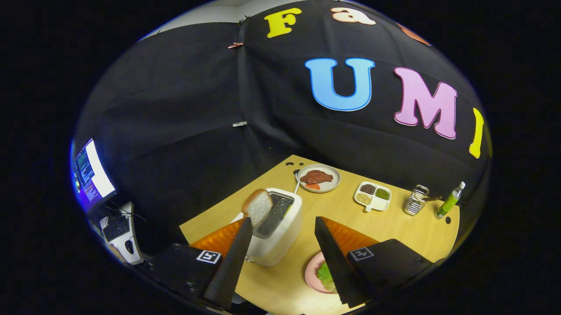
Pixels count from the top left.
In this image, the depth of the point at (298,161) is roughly 83.2 centimetres.
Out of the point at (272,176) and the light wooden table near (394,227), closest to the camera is the light wooden table near (394,227).
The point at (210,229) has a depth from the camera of 42.4 centimetres.
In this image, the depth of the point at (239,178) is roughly 99.5 centimetres.
